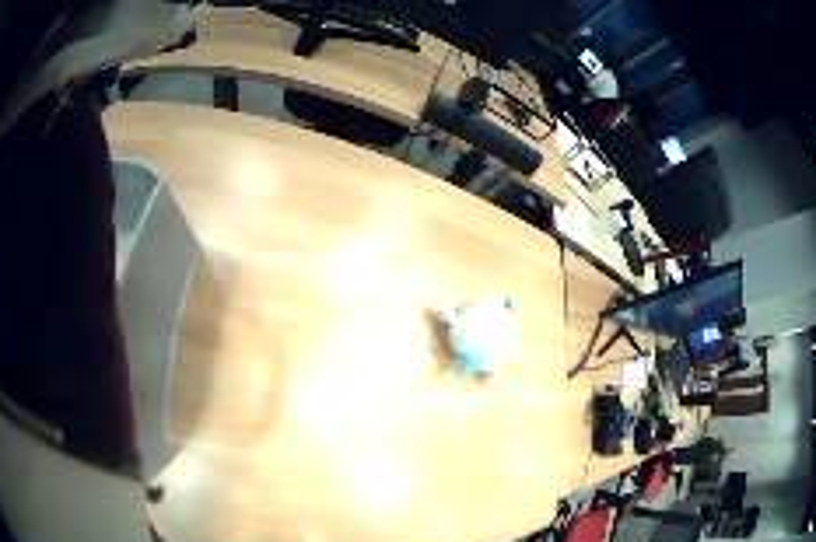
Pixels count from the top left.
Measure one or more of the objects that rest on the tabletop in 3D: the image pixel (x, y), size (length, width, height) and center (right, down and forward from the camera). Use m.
- white and blue object: [485, 337]; [0.204, 0.119, 0.095]; [0.160, 0.107, 0.429] m

